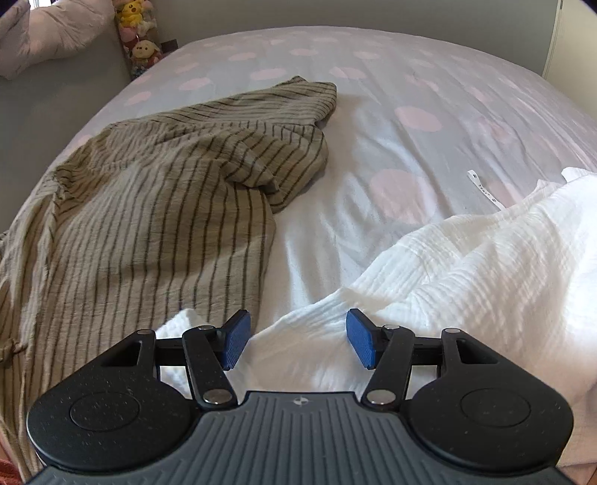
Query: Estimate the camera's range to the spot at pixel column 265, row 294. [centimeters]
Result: 19.1 cm
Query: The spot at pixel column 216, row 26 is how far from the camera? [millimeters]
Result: 1262 mm
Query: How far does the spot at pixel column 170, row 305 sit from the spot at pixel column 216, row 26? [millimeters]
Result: 1854 mm
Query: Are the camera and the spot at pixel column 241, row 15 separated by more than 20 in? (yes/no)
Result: Yes
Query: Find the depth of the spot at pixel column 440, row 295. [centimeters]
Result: 13.9 cm
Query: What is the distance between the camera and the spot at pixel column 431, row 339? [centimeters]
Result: 8.9 cm
